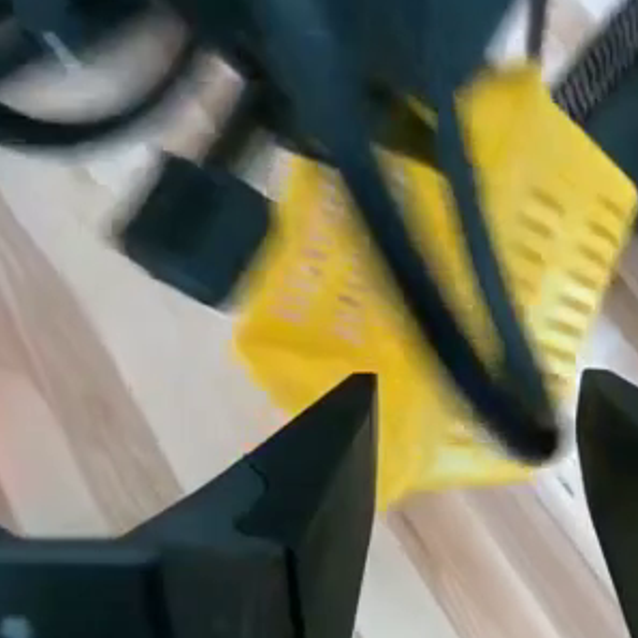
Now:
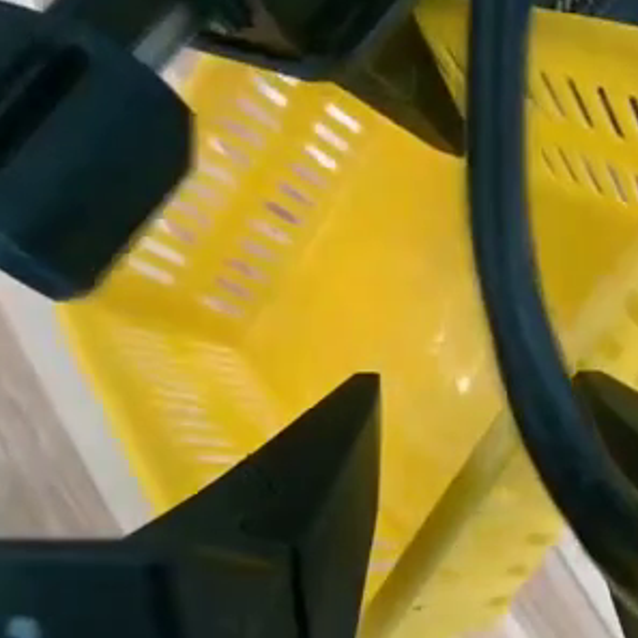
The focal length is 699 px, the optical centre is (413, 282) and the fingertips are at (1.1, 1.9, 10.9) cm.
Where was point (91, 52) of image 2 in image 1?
[219, 184]
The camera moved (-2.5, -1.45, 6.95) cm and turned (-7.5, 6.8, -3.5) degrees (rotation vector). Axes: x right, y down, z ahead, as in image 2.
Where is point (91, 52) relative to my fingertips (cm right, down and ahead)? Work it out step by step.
In image 1: (219, 184)
Lens distortion: too large to triangulate
Depth by eye ≈ 9.2 cm
Right of the camera = (x − centre x) × depth / focal length = (91 − 413) × 9.2 / 699 = -4.2 cm
Down from the camera = (y − centre y) × depth / focal length = (52 − 282) × 9.2 / 699 = -3.0 cm
Offset = (right, down, depth) − fingertips = (-4.2, -3.0, 9.2) − (1.1, 1.9, 10.9) = (-5.3, -4.9, -1.7) cm
Is that point where the fingertips would close? no
